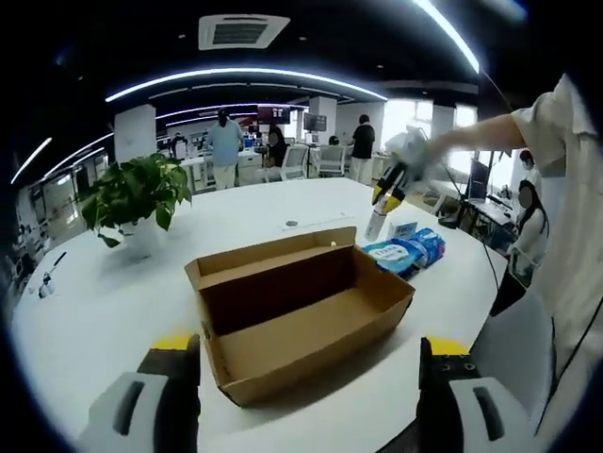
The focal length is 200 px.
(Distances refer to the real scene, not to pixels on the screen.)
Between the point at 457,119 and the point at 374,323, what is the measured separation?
4.96m

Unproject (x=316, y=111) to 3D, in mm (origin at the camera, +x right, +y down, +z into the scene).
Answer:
(155, -4056, 5047)

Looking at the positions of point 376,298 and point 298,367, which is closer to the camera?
point 298,367

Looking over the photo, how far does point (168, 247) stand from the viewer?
0.49 m

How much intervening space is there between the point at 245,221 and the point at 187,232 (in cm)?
21.1

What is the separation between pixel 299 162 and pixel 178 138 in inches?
151.13

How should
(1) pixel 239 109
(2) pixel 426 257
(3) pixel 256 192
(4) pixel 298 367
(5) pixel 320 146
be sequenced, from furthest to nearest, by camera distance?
(1) pixel 239 109 → (5) pixel 320 146 → (3) pixel 256 192 → (2) pixel 426 257 → (4) pixel 298 367

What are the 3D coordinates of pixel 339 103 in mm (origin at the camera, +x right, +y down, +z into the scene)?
(953, -4731, 5333)

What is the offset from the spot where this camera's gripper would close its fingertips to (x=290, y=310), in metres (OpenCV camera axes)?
(-0.034, 0.066, 0.217)

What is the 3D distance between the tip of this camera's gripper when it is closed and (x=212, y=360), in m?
0.13

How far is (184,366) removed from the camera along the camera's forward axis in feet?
0.21

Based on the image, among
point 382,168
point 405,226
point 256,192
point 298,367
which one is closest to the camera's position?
point 298,367

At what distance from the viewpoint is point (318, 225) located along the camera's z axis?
654mm

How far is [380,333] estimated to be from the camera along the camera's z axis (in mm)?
272

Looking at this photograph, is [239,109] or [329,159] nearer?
[329,159]

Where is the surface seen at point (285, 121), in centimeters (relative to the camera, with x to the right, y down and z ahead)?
(-41.9, -207.8, 284.0)

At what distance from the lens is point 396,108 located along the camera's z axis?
3.95m

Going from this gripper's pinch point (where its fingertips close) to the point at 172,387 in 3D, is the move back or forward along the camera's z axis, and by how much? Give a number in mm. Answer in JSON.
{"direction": "back", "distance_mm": 77}

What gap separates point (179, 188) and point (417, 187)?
24.37 inches

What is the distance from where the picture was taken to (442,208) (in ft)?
6.57

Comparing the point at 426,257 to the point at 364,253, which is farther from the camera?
the point at 426,257

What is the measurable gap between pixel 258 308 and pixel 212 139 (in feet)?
8.87

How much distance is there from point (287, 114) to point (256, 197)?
276.2 centimetres

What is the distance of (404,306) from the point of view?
0.27 metres

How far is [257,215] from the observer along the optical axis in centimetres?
70.0

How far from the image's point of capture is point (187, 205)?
798 mm

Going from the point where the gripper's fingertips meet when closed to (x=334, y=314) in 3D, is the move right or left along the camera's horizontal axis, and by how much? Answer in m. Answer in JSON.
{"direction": "right", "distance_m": 0.044}
